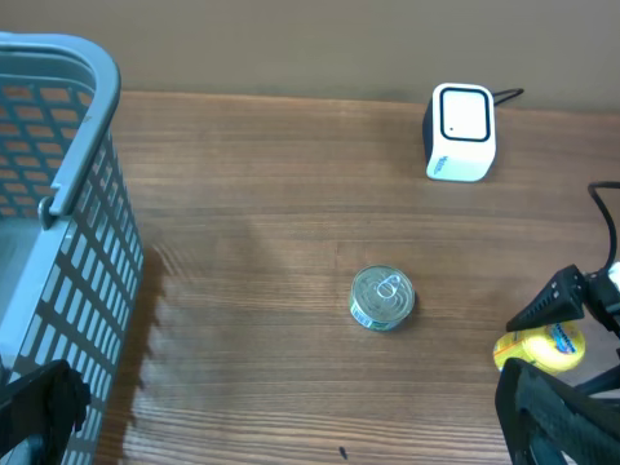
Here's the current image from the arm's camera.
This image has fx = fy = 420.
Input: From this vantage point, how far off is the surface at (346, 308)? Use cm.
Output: 52.6 cm
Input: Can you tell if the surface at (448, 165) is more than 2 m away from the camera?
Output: no
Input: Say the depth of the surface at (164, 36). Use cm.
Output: 63.3 cm
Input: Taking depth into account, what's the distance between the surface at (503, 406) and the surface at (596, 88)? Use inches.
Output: 31.9 in
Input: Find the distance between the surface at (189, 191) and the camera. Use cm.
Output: 60.1 cm
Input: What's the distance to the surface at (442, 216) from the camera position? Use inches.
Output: 23.9 in
